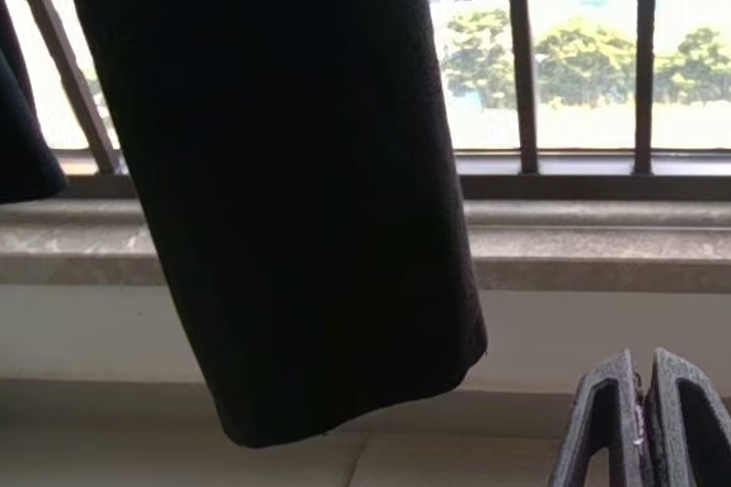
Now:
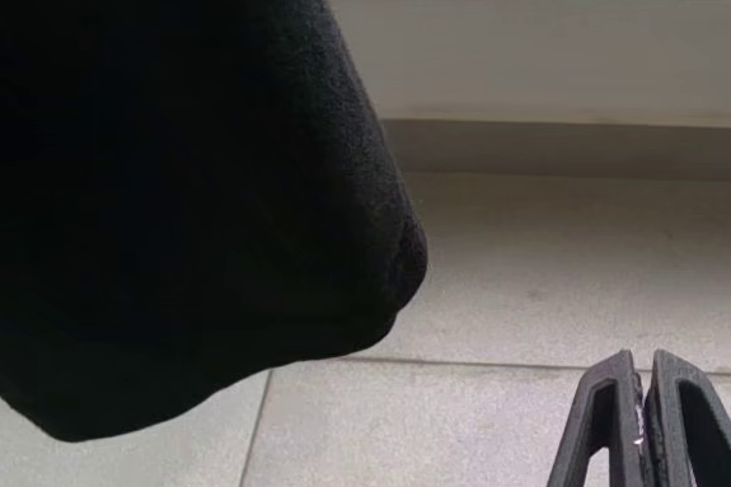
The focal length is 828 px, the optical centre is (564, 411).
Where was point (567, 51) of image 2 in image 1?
[573, 336]
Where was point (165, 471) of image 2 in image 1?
out of view
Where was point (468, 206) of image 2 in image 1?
[488, 461]
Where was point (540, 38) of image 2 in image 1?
[552, 326]
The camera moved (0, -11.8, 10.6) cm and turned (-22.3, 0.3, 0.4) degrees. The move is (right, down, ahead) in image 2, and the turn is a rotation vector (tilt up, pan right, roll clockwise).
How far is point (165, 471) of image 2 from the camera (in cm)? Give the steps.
In image 1: out of view, so can't triangulate
Depth ≈ 76.7 cm
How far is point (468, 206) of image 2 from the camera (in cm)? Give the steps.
In image 1: (488, 461)
Lens distortion: small
Without the rotation = (488, 461) rotated by (22.3, -0.3, -0.4) degrees = (478, 129)
Disparity in y = 129 - 206 = -77 px
Pixels from centre = 129 - 411 = -282 px
Depth = (focal length * move down - pixels from centre * move ahead) / disparity = (828 * (-11.8) - (-282) * 10.6) / (-77) = (-9770.4 - (-2989.2)) / (-77) = -6781.2 / (-77) = 88.1 cm
